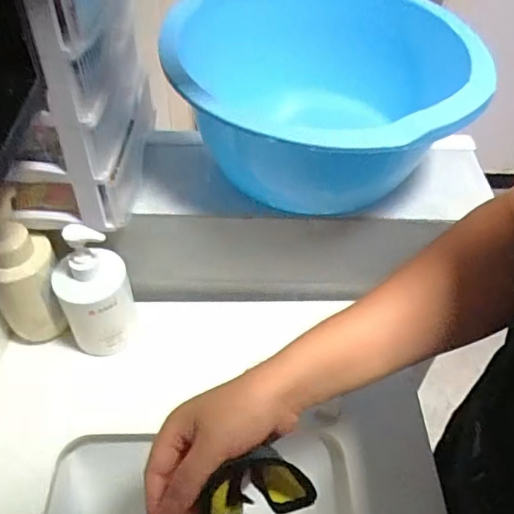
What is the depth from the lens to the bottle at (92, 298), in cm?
59.1
